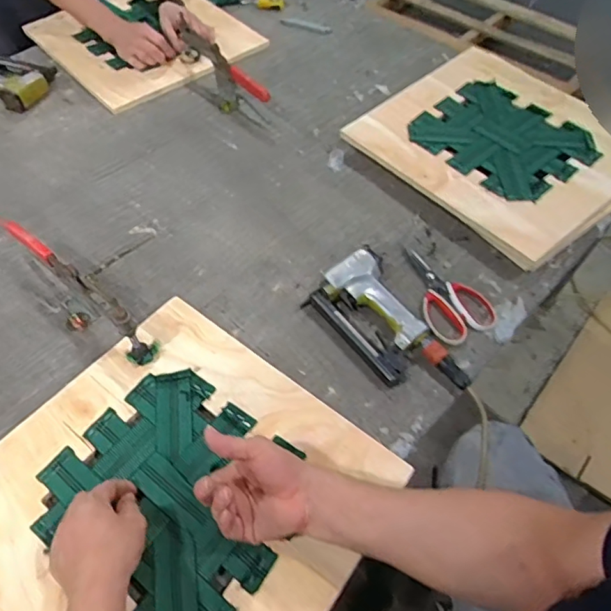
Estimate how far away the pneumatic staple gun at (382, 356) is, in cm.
71.7
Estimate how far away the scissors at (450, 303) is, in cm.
76.6
